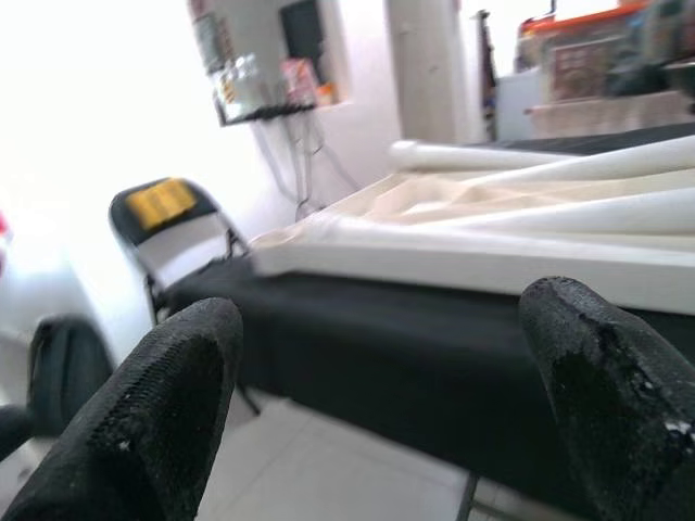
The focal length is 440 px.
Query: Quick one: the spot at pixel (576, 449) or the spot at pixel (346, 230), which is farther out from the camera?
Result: the spot at pixel (346, 230)
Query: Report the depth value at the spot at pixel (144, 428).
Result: ~6.2 centimetres
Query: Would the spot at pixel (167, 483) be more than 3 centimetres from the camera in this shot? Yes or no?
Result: yes
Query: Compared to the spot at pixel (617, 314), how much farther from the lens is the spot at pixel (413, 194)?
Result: ~53.6 centimetres
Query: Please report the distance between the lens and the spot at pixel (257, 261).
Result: ~45.9 centimetres
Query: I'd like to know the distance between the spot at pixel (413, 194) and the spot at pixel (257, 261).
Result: ~25.5 centimetres
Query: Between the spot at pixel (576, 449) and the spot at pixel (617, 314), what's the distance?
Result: ~2.5 centimetres
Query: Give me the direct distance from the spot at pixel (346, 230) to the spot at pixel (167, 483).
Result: ~37.0 centimetres
